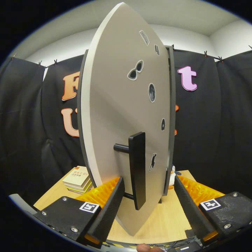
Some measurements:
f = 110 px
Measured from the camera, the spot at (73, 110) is 96.1cm away.
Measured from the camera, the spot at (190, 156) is 90.5cm away.
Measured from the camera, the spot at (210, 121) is 84.1cm away.
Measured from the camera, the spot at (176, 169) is 93.8cm away.
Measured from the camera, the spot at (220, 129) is 83.9cm away.
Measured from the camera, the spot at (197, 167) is 90.3cm away.
